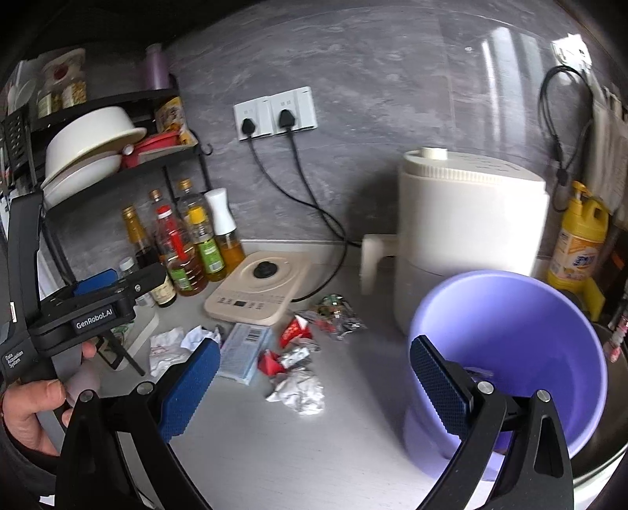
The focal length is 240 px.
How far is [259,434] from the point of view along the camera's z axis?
24.6cm

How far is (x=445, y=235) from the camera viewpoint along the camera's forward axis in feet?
0.74

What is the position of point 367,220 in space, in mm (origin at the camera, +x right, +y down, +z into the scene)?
(111, -101, 486)

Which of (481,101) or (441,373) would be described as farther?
(481,101)

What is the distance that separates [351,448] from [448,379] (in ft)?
0.74

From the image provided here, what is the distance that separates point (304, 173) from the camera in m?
0.47

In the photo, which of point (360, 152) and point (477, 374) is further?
point (360, 152)

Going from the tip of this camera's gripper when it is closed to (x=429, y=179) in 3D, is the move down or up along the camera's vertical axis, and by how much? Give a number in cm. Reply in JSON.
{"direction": "up", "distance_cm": 12.6}

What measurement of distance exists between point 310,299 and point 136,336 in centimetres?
37.8

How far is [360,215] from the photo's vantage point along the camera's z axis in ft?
1.59

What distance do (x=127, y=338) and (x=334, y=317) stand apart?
1.419ft

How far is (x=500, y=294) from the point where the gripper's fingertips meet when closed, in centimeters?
20.1

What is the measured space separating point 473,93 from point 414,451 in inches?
21.43

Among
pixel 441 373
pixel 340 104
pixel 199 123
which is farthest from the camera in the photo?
pixel 199 123

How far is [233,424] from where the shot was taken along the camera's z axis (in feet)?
0.85

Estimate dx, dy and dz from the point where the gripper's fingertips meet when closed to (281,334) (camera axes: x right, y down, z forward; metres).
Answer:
(-0.057, 0.074, 0.266)

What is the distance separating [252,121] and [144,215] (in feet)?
1.24

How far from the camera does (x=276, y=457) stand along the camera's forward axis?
8.58 inches

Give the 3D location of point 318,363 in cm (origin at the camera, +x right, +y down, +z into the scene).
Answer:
(0.6, 13.8, 33.6)

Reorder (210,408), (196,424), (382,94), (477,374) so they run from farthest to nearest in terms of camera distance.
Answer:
(382,94)
(210,408)
(196,424)
(477,374)

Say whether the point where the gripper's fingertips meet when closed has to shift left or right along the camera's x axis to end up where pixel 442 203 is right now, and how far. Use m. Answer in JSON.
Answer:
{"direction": "right", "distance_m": 0.128}

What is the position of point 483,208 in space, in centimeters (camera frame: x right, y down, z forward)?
(16.9, -6.1, 19.1)

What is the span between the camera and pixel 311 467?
204mm

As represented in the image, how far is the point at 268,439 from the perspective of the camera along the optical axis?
240 millimetres

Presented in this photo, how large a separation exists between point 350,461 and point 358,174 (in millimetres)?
466

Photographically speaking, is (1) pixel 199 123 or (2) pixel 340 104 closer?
(2) pixel 340 104

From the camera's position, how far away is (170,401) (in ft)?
0.20
